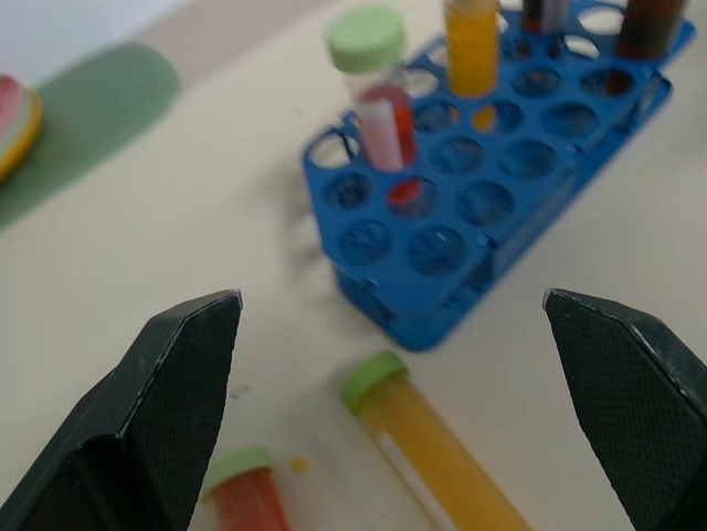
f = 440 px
Operator: I want to know how far the spot at 644,507 is from the camera.
Robot: about 0.068 metres
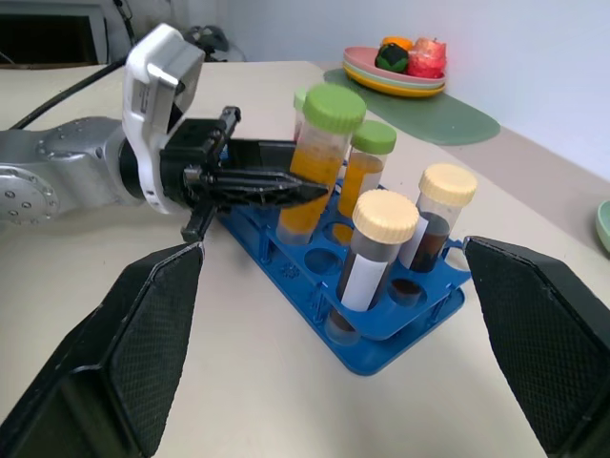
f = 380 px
Operator: I want to know how far the spot at 157,178 is from the camera.
Robot: about 0.245 metres
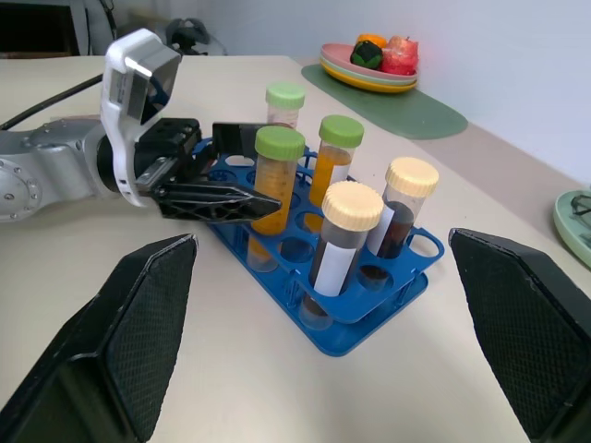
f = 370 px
Operator: I want to know how far the spot at 138,425 is from the camera.
Robot: about 0.065 metres
